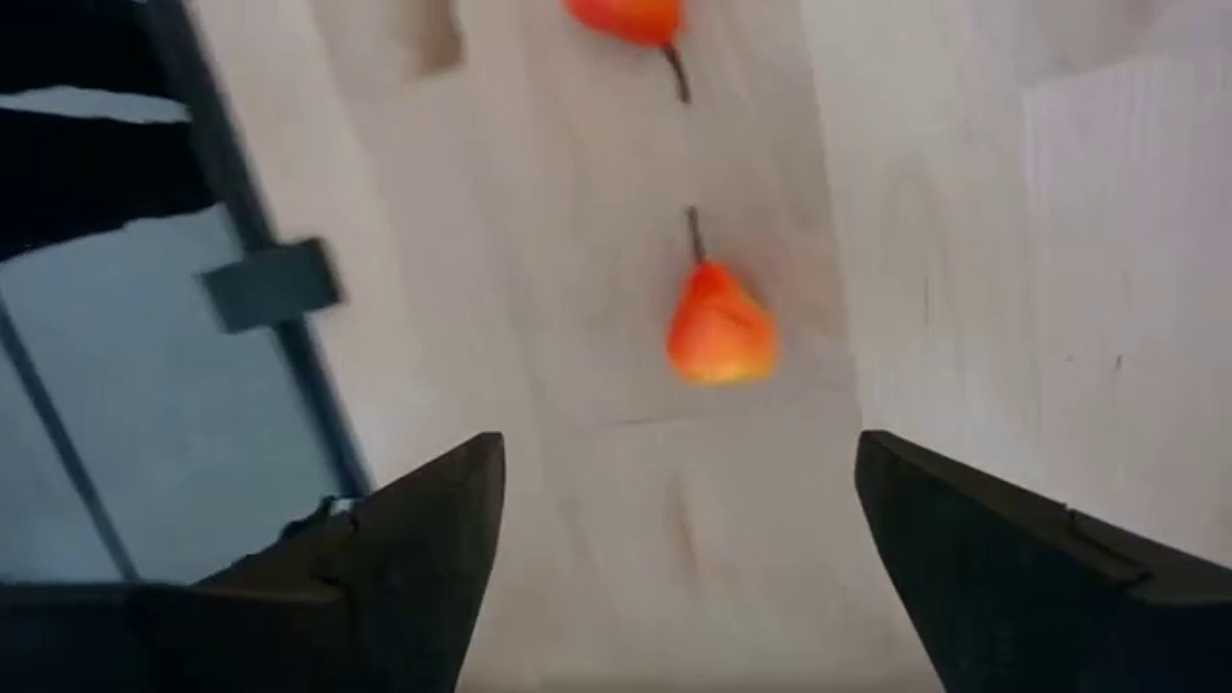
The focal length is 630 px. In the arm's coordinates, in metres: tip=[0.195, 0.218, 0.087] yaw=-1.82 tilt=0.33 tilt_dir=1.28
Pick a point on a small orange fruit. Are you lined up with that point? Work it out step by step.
Small orange fruit: pixel (718, 330)
Going straight down, the gripper lands at: (732, 354)
Error right in the image ≈ -0.004 m
Error up in the image ≈ 0.005 m
Image right, in the arm's axes = (cos(yaw), sin(yaw)) = (cos(-1.82), sin(-1.82)) = (-0.247, -0.969)
Image up, in the arm's axes = (-sin(yaw), cos(yaw)) = (0.969, -0.247)
Move = error right × image right + error up × image up = -0.004 × (-0.247, -0.969) + 0.005 × (0.969, -0.247) = (0.006, 0.003) m
New position = tip + move = (0.195, 0.218) + (0.006, 0.003) = (0.201, 0.221) m
Length of the move = √(0.006² + 0.003²) = 0.007 m
Lined up (within 0.02 m)? 0.007 < 0.02, so yes
